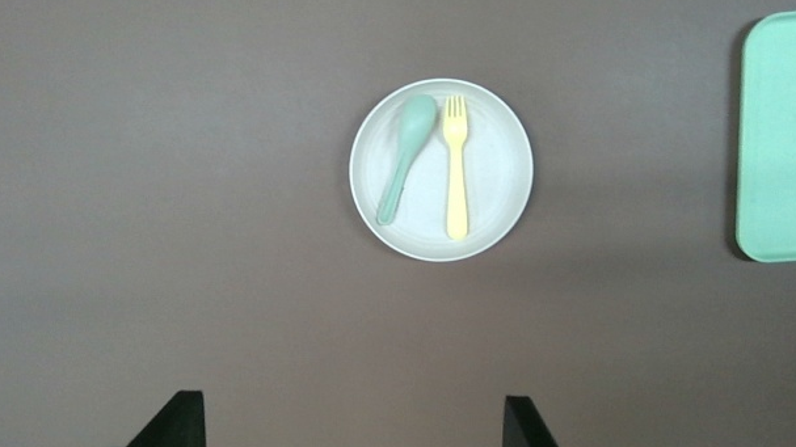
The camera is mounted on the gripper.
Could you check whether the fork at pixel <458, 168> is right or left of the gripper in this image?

Right

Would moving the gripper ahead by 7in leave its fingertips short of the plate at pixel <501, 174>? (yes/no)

Yes

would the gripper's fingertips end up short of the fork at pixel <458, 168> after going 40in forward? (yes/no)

No

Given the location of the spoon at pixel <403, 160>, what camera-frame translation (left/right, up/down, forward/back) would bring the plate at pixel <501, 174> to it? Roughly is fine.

4in left; 1in up; 0in back

